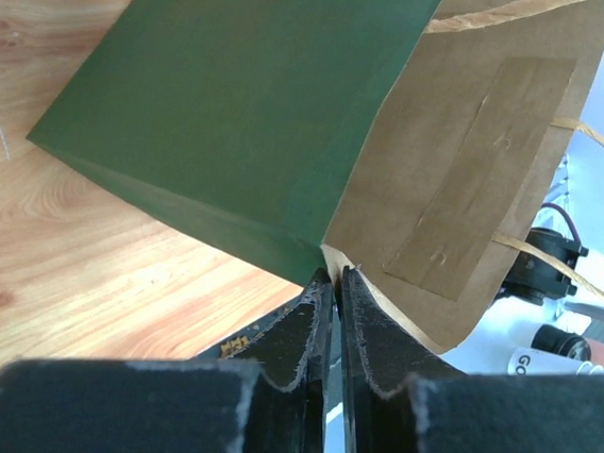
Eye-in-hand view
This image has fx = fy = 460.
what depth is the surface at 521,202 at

About 225mm.

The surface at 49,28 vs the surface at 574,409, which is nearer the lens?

Looks like the surface at 574,409.

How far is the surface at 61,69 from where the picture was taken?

Roughly 322mm from the viewpoint.

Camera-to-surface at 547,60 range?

Approximately 235mm.

